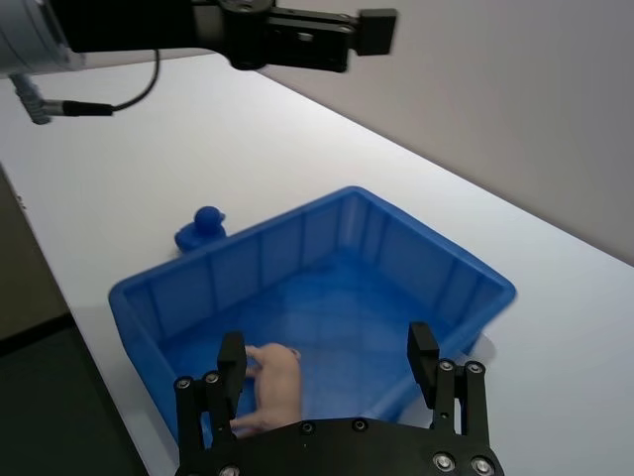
When the small blue duck-like toy at (200,231) and the spot at pixel (229,343) are compared by distance to the camera, the closer is the spot at pixel (229,343).
The small blue duck-like toy at (200,231) lies at a distance from the spot at pixel (50,196) of about 20.8 cm.
A straight line from the spot at pixel (229,343) to the spot at pixel (95,460) would be 88.7 cm long.
